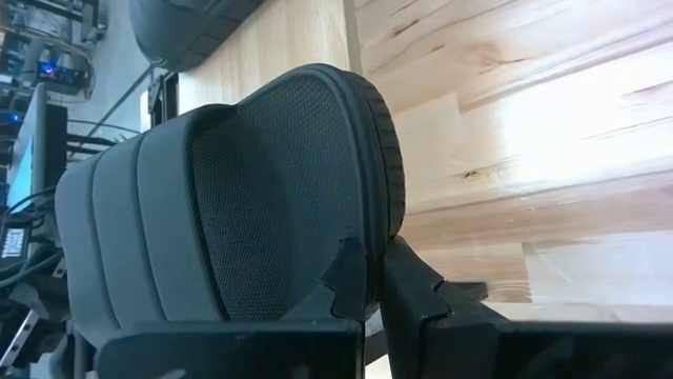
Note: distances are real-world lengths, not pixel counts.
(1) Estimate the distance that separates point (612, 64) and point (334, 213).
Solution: Somewhere around 23.2 cm.
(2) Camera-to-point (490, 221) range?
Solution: Close to 26.9 cm.
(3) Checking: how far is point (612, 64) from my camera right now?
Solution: I'd say 22.3 cm.
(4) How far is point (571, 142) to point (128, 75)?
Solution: Roughly 395.7 cm.
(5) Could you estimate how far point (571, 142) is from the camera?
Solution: About 23.6 cm from the camera.
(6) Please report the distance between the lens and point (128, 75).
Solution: It's roughly 332.3 cm from the lens.
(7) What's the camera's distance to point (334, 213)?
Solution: I'd say 11.2 cm.
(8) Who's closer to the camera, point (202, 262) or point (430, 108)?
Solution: Closer: point (202, 262)
